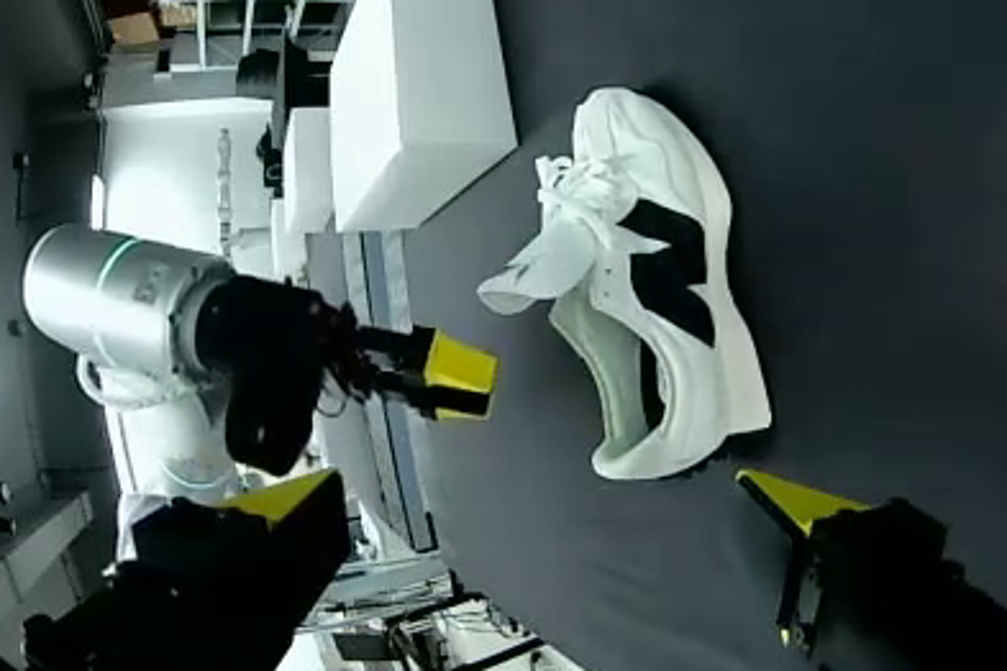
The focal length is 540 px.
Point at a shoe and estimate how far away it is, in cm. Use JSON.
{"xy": [623, 257], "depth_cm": 34.0}
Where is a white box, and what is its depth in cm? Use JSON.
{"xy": [418, 83], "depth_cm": 53.9}
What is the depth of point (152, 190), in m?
3.888
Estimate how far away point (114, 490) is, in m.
3.325
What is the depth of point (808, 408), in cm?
31.8
